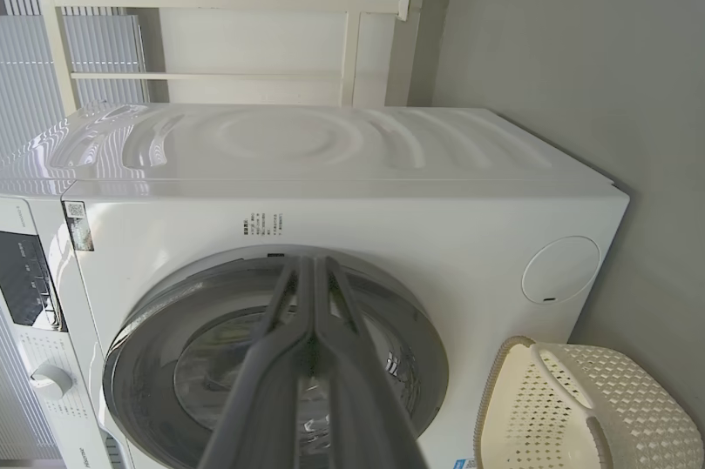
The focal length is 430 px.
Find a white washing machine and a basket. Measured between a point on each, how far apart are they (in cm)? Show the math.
White washing machine: at (144, 218), depth ≈ 46.3 cm
Basket: at (554, 453), depth ≈ 59.8 cm
Offset across the image ≈ 63.4 cm
Depth offset = 59.8 − 46.3 = 13.5 cm
Total distance = √(offset across the image² + depth offset²) = √(63.4² + 13.5²) = 64.8 cm
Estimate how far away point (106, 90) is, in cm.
111.9
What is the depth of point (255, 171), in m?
0.513
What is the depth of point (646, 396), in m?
0.430
